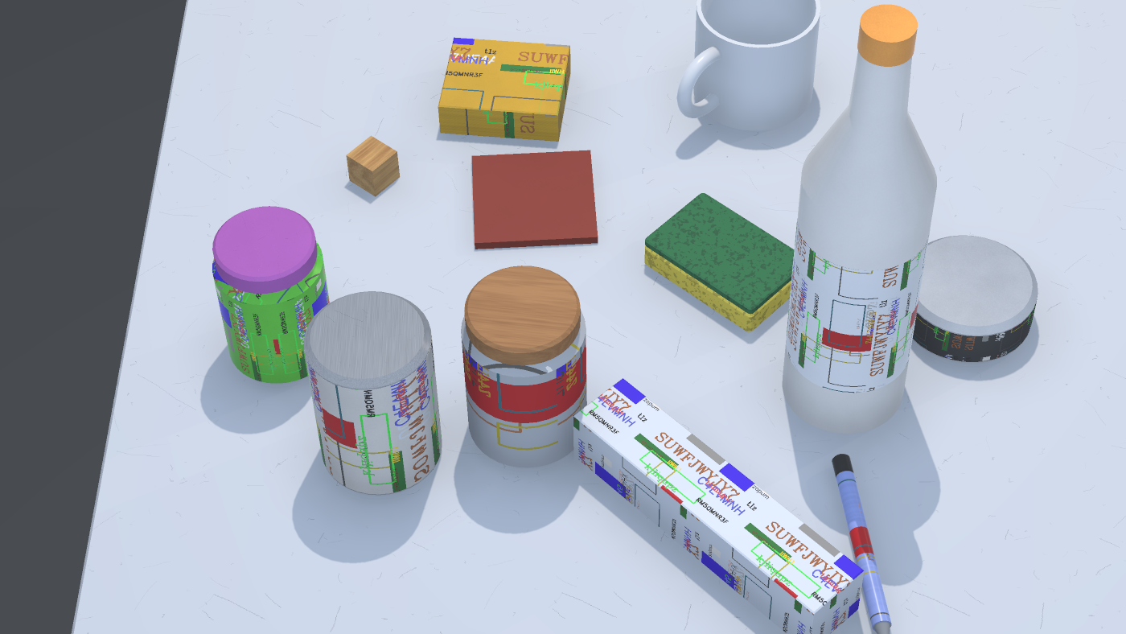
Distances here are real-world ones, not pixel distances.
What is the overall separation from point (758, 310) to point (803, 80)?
0.200 m

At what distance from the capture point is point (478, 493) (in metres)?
1.309

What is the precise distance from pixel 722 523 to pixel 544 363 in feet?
0.451

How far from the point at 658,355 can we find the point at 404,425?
7.72 inches

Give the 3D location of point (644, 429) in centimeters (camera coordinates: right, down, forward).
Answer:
(4.9, 6.7, 128.7)

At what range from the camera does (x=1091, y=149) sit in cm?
149.2

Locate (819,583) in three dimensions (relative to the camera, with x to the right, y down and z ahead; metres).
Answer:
(0.144, 0.150, 1.213)

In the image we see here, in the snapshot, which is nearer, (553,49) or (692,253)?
(692,253)

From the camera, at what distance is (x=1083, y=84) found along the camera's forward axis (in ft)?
5.032

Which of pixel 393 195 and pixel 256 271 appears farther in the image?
pixel 393 195

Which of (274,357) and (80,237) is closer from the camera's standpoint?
(274,357)

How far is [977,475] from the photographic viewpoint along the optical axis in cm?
131.1

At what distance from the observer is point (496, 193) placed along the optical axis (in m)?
1.466

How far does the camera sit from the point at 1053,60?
1.551 meters

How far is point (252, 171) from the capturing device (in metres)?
1.492

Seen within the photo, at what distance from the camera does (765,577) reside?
1.221 meters

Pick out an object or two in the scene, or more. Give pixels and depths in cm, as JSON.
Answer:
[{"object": "jar", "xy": [269, 290], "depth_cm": 129.8}, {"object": "box", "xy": [505, 89], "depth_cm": 150.2}]

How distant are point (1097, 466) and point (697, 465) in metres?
0.250
